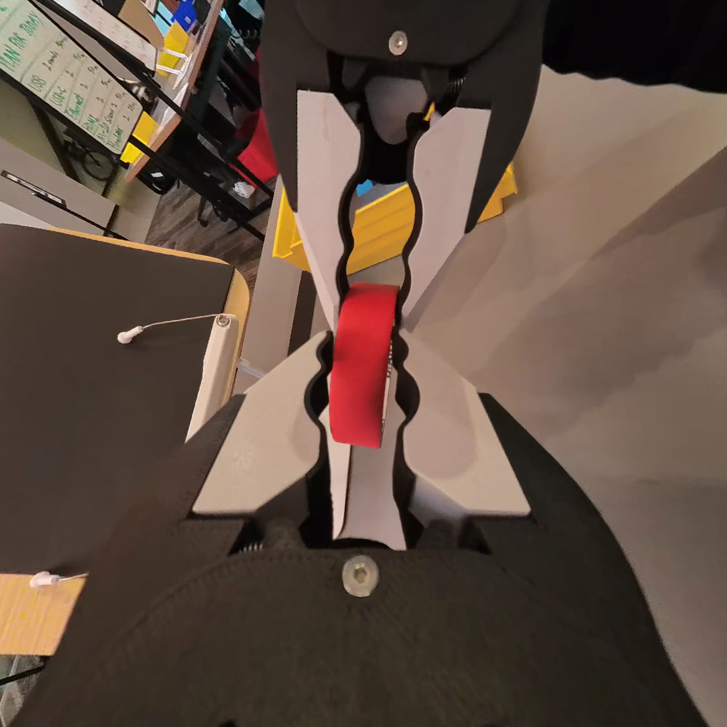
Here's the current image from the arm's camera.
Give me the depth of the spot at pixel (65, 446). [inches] The spot at pixel (65, 446) appears at a camera distance of 9.9 inches.
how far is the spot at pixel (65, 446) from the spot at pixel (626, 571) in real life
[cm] The spot at pixel (65, 446) lies at a distance from the spot at pixel (626, 571) of about 35.4 centimetres.
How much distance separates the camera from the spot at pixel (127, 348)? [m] Measured from the camera, the spot at pixel (127, 348) is 0.280 metres away.
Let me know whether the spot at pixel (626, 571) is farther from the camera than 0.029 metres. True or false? True
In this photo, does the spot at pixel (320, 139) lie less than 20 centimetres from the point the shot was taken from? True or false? True
